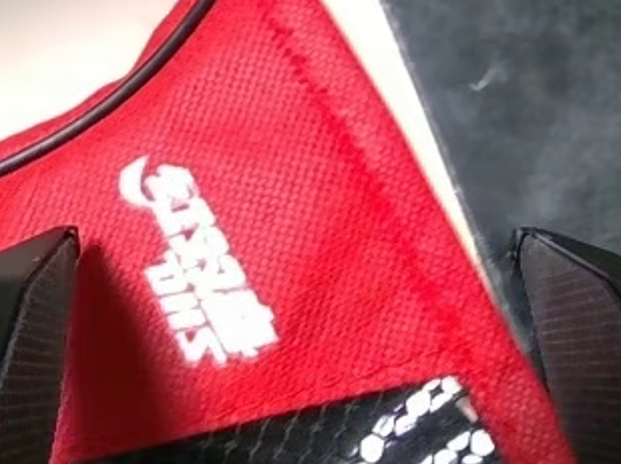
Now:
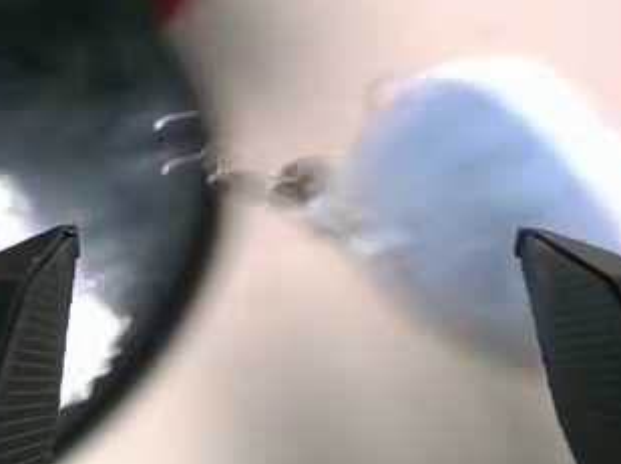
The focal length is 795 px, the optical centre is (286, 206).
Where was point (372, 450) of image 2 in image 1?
out of view
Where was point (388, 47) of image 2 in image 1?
out of view
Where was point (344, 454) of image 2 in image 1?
out of view
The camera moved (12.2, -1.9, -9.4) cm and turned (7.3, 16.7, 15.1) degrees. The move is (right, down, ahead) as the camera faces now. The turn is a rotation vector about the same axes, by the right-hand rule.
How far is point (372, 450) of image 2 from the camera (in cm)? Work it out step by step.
In image 1: out of view, so can't triangulate
Depth by eye ≈ 23.5 cm
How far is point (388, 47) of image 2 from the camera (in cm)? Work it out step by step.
In image 1: out of view, so can't triangulate
Depth by eye ≈ 25.0 cm
